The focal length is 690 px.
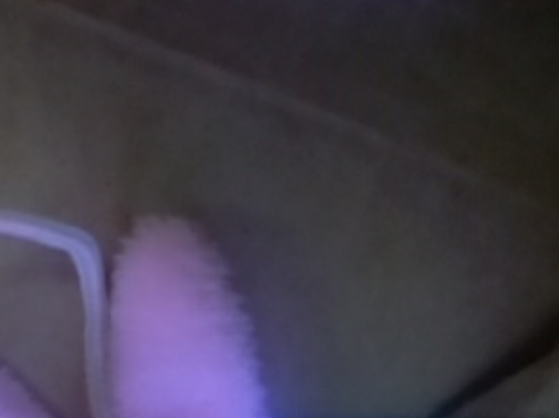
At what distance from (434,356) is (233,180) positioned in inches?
1.11

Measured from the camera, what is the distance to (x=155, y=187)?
70mm

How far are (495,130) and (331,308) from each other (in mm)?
27

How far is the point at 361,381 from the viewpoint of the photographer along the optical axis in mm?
74

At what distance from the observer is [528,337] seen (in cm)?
8.1

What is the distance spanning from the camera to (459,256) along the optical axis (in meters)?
0.080

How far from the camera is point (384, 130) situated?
78 mm

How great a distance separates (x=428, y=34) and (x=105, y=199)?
0.038 m

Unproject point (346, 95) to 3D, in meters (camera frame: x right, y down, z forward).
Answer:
(0.007, -0.012, 0.077)

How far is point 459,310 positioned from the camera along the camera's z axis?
7.9 cm

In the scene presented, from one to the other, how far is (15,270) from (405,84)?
0.045m

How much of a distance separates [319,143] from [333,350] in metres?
0.021

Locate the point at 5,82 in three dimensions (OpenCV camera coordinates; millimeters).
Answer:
(-27, -13, 66)

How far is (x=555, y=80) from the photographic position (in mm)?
83

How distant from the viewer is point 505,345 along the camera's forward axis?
0.263 ft

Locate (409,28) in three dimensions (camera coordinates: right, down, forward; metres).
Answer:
(0.013, -0.019, 0.078)

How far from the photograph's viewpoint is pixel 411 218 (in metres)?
0.078
